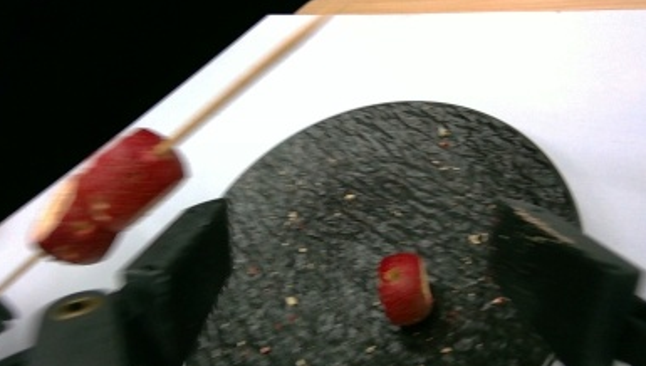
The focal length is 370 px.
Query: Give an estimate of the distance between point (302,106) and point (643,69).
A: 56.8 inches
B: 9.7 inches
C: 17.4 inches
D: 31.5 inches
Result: B
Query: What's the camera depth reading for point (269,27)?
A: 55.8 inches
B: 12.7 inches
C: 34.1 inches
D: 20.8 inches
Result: D
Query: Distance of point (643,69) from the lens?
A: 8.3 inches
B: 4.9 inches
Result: A
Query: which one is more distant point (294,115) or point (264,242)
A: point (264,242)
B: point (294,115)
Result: B
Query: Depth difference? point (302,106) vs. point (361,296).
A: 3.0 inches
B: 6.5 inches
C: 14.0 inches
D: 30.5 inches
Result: B
